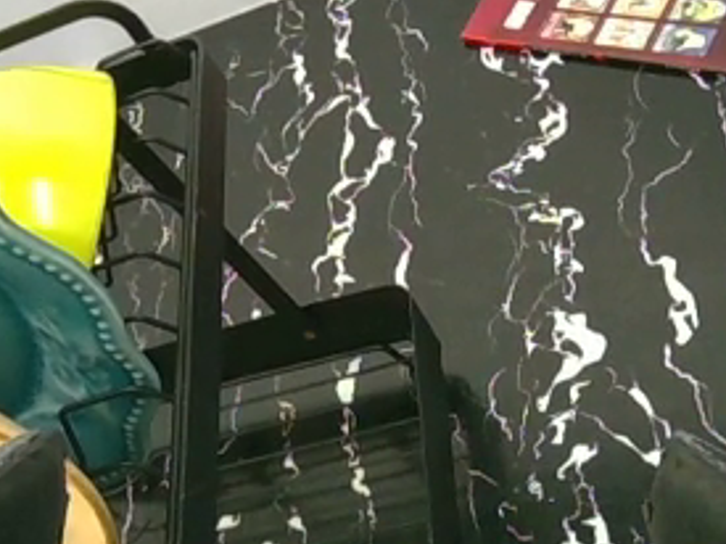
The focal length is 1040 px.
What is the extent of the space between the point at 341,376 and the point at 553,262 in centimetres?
12.9

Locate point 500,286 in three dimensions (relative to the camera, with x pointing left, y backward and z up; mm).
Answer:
(-74, -556, -8)

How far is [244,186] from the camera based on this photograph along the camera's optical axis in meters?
0.68

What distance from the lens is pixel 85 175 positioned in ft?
1.00

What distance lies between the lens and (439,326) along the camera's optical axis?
558 millimetres

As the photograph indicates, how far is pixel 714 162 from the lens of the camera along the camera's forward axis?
54.6 centimetres

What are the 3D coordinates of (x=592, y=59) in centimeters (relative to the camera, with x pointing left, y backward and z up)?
(-13.6, -62.0, 12.6)

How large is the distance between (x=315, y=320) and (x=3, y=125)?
0.757 ft

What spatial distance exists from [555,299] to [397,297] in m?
0.09

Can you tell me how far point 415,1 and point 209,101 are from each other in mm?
399

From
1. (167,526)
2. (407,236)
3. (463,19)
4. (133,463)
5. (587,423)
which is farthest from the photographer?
(463,19)

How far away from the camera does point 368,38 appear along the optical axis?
2.339ft

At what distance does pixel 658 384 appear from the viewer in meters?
0.49

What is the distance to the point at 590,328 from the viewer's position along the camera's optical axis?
20.51 inches

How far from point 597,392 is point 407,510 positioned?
0.358 ft

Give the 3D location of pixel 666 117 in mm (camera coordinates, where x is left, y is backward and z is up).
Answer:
(-167, -575, 85)

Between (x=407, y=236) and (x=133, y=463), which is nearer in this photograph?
(x=133, y=463)

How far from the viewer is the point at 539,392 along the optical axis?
512 millimetres

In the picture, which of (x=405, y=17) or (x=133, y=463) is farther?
(x=405, y=17)

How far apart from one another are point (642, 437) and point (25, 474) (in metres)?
0.39

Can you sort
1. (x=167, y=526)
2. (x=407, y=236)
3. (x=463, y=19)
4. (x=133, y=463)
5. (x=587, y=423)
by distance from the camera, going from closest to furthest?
(x=167, y=526) < (x=133, y=463) < (x=587, y=423) < (x=407, y=236) < (x=463, y=19)

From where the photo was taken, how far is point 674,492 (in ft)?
0.45
